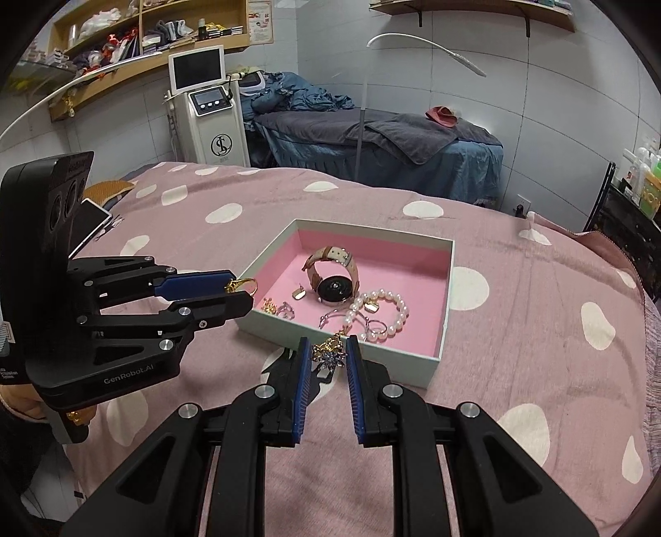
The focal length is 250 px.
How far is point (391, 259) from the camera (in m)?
0.296
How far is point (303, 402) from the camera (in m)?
0.079
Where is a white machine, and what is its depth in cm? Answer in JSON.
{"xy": [211, 120], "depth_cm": 108.8}
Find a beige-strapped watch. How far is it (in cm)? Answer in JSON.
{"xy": [335, 281], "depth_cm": 27.7}
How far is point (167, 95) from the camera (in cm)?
94.9
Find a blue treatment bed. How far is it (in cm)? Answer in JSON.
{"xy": [371, 148], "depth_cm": 79.4}
